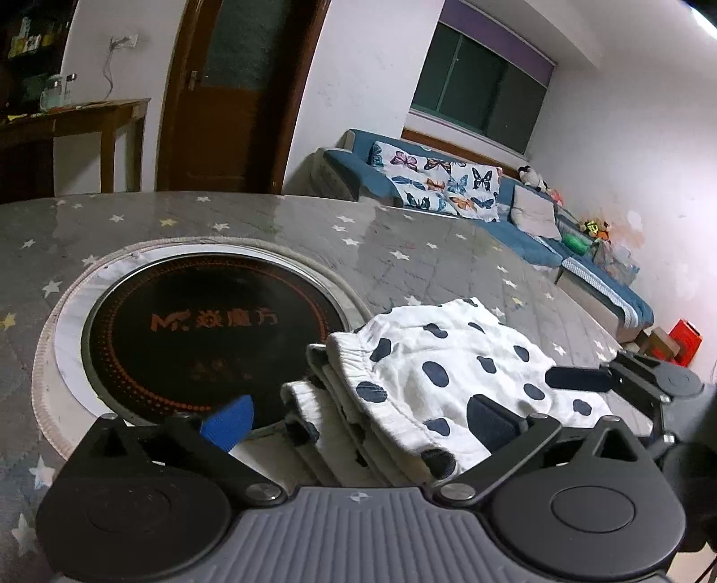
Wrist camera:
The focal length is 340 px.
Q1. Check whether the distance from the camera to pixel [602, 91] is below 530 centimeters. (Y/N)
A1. Y

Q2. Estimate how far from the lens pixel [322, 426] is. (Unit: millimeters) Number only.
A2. 162

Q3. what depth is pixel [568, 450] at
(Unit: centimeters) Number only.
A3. 7.6

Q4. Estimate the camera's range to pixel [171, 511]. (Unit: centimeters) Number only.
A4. 4.8

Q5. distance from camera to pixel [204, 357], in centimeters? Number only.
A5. 21.4

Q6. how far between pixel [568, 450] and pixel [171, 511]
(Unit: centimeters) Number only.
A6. 10.0

